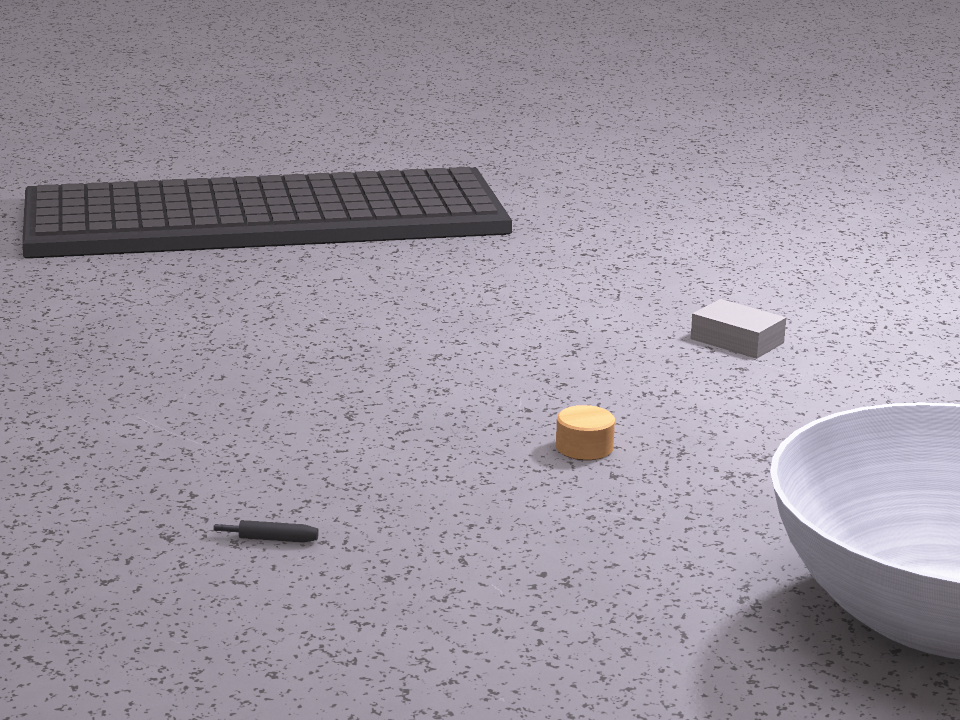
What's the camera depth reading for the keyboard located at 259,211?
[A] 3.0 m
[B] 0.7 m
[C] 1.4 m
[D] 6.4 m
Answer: C
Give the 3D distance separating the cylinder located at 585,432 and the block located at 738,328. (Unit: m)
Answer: 0.2 m
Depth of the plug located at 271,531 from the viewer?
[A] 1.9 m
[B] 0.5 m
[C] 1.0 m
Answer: C
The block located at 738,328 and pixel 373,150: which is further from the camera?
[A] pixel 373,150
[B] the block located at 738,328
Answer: A
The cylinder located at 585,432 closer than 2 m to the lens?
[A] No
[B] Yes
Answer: B
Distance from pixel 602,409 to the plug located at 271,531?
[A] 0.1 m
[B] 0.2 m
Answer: B
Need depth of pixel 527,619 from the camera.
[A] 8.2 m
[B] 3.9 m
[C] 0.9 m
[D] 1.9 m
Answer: C
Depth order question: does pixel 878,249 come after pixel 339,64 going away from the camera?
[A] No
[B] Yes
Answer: A
